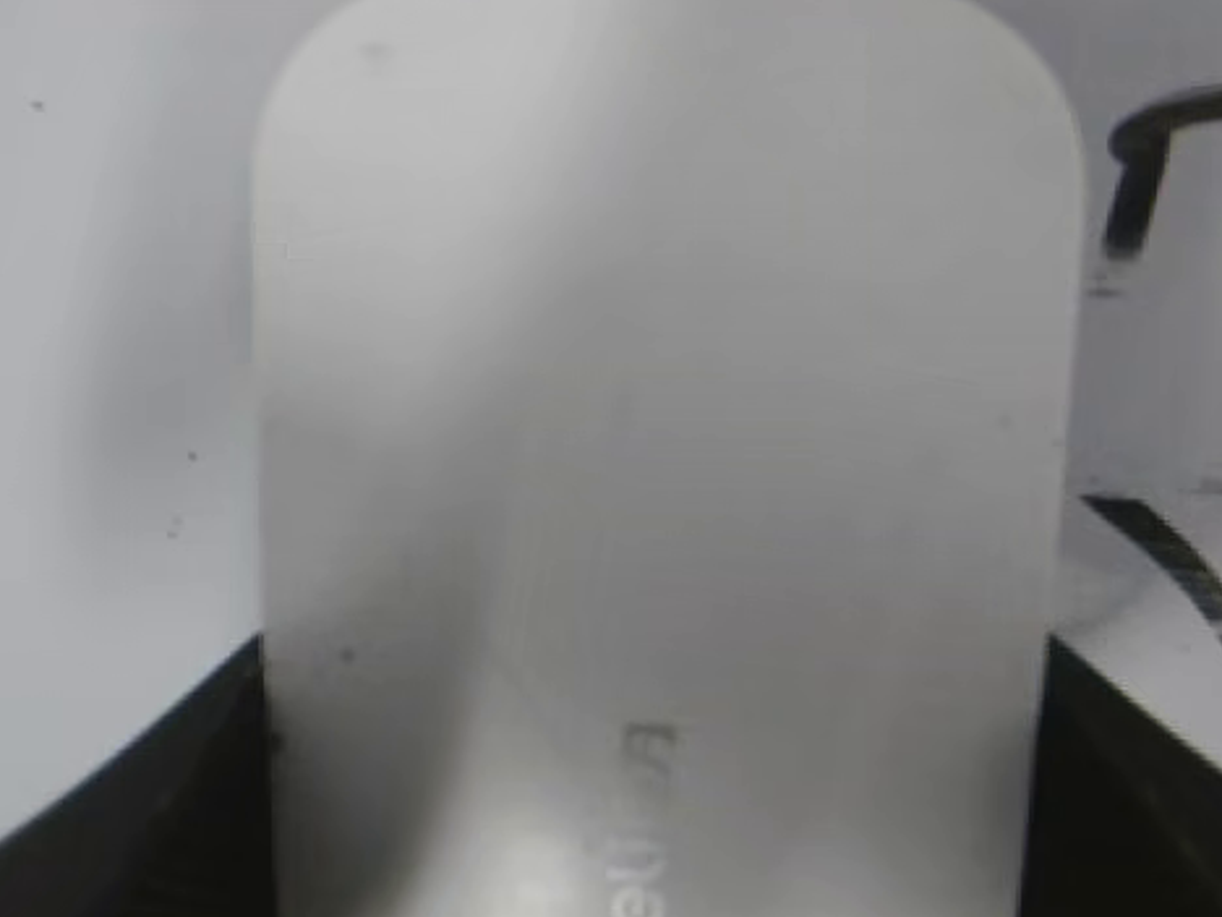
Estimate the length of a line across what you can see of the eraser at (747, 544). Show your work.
True span ≈ 6.0 cm
Endpoints: (265, 544), (1053, 544)
Span in pixels = 1053 − 265 = 788 px
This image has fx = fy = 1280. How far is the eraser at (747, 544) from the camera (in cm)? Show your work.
Depth = focal length × true span ÷ span in pixels = 1280 × 6.0 ÷ 788 = 9.7 cm
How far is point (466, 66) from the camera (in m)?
0.093
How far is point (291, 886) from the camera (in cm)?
10.6
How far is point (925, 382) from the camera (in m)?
0.095
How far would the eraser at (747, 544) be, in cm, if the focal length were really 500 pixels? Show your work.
Depth = focal length × true span ÷ span in pixels = 500 × 6.0 ÷ 788 = 3.8 cm
